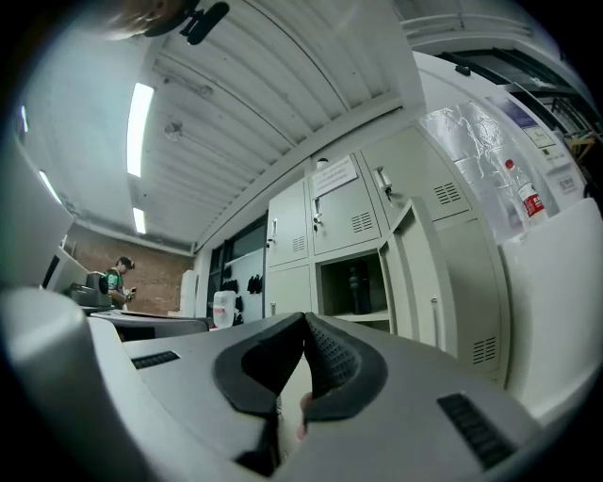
distance camera point (x=257, y=126) 1.34 metres.
Which of these two is further from the camera: point (x=325, y=166), point (x=210, y=150)? Point (x=210, y=150).
Can you tell how far point (x=235, y=138) is from the camera? 1.43 metres.
Let me know the depth of point (x=322, y=250). 0.57 metres.
Point (x=365, y=296) is how far from the camera? 0.51 metres.
Is point (x=189, y=175) at less than 0.72 metres from the camera? No.
